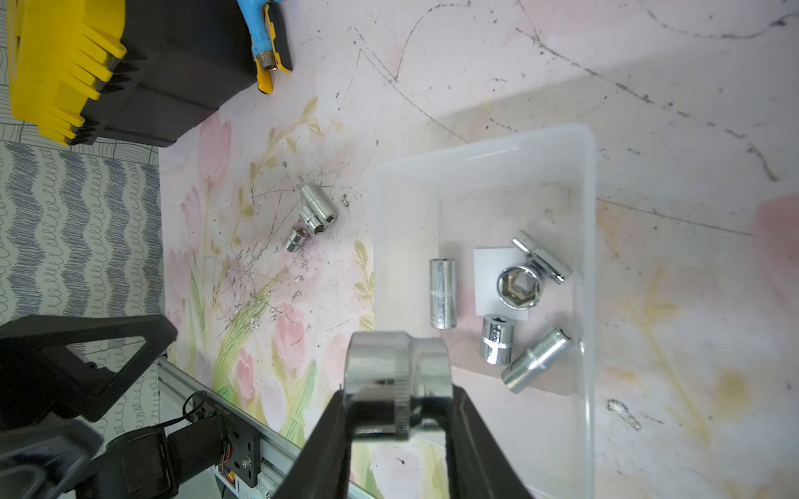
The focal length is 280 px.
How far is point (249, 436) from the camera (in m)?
0.382
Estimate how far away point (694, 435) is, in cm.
14.5
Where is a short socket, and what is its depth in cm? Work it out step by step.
Pixel: (309, 217)
Endpoints: (301, 208), (320, 233)
Apparent span = √((320 − 301)² + (233 − 208)²) = 31 px
Real span ≈ 3.2 cm
Distance = focal length × real span ÷ apparent span = 280 × 3.2 ÷ 31 = 28.9 cm
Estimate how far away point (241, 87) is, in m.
0.373
